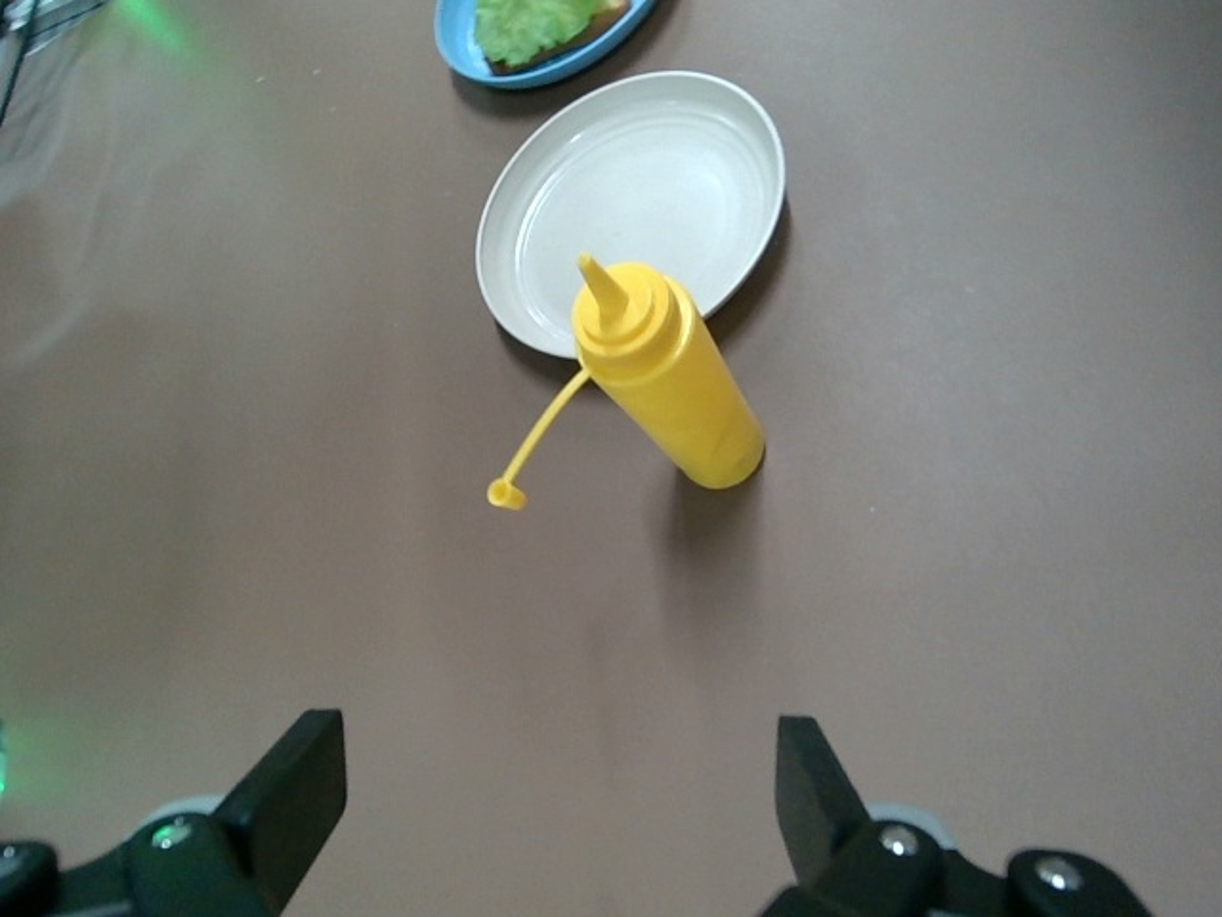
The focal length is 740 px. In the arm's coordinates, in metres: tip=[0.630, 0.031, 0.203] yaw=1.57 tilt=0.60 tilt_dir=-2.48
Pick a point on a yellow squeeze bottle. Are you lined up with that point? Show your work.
Yellow squeeze bottle: at (646, 348)
Where the gripper would land if it went straight down: (762, 723)
Gap right in the image ≈ -0.001 m
Gap up in the image ≈ 0.127 m
Image right, in the arm's axes = (cos(yaw), sin(yaw)) = (cos(1.57), sin(1.57)) = (0.001, 1.000)
Image up, in the arm's axes = (-sin(yaw), cos(yaw)) = (-1.000, 0.001)
Move = gap right × image right + gap up × image up = -0.001 × (0.001, 1.000) + 0.127 × (-1.000, 0.001) = (-0.127, -0.001) m
New position = tip + move = (0.630, 0.031) + (-0.127, -0.001) = (0.503, 0.030) m
Length of the move = √((-0.127)² + (-0.001)²) = 0.127 m
Lined up (within 0.02 m)? 0.127 ≥ 0.02, so no
